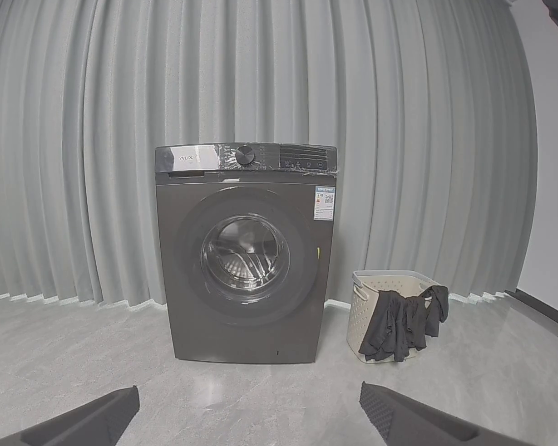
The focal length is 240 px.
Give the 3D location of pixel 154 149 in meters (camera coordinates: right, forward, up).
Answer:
(-0.658, 1.175, 0.427)

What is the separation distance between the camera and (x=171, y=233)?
741mm

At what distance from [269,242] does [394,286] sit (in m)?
0.736

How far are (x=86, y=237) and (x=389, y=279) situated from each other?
1.676 metres

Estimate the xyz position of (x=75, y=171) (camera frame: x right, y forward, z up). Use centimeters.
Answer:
(-117.2, 109.7, 36.4)

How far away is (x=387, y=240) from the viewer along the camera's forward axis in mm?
1406

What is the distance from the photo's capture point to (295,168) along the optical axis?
749 mm

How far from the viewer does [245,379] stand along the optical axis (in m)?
0.758

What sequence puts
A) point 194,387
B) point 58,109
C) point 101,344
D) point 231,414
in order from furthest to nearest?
1. point 58,109
2. point 101,344
3. point 194,387
4. point 231,414

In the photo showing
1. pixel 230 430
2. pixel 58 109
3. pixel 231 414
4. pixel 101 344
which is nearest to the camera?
pixel 230 430

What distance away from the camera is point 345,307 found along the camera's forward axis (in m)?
1.438

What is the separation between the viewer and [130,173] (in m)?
1.193

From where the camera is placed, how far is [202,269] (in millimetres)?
756

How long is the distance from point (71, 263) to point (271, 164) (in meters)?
1.365

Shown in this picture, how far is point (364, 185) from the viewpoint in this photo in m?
1.353

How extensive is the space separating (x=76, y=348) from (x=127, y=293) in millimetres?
488

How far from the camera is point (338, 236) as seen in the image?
144.5 cm

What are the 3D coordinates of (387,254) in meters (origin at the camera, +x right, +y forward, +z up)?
(0.675, 1.407, -0.173)

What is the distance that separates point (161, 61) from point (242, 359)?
1588 millimetres

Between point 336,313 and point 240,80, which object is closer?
point 240,80

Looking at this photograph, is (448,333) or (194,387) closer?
(194,387)

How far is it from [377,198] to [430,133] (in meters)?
0.573

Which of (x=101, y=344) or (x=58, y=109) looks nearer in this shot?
(x=101, y=344)
